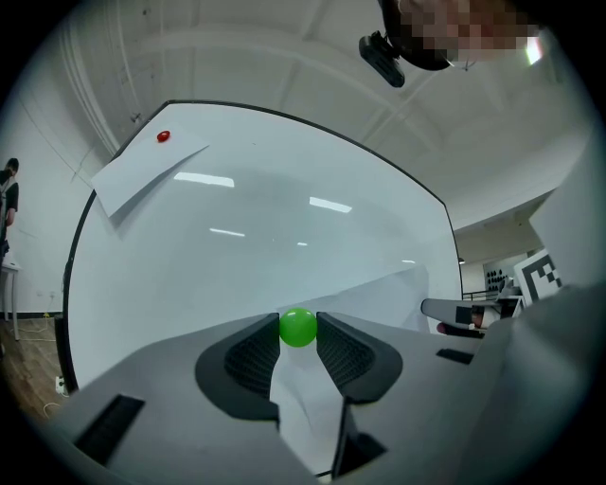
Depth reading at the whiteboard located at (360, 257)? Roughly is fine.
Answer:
25 centimeters.
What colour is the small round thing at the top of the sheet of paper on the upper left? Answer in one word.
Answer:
Red
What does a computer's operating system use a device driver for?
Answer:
To communicate with a hardware device
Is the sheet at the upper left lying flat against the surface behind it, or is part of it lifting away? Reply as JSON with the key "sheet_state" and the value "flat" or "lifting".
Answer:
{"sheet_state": "lifting"}
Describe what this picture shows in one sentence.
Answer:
A wide-angle view from a gripper with dark fingers facing a large whiteboard with a sheet of paper on it, in a room with a white ceiling and a person at the far left.
